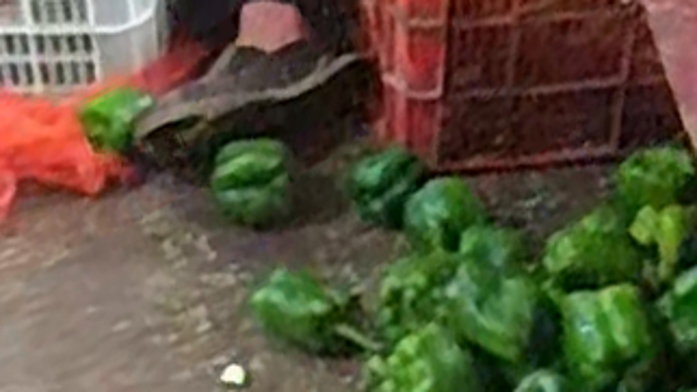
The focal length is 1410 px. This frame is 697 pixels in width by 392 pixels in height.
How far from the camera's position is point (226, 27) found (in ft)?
4.22

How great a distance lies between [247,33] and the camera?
4.071 feet

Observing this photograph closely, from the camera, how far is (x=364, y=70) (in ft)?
4.09

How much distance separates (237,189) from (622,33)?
354 millimetres

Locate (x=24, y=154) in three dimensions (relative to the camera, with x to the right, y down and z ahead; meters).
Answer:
(-0.274, -0.035, 1.182)

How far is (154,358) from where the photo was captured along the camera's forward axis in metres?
1.09

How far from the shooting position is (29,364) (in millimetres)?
1082

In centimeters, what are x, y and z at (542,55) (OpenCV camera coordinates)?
(16.5, -12.0, 121.0)

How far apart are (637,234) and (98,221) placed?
0.44 metres

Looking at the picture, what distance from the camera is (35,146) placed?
118.3 cm

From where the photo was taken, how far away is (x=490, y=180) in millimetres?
1251

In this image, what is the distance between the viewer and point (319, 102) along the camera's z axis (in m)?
1.24

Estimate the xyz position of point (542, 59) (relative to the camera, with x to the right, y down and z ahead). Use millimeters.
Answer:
(165, -117, 1214)

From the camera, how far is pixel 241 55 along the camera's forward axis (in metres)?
1.24
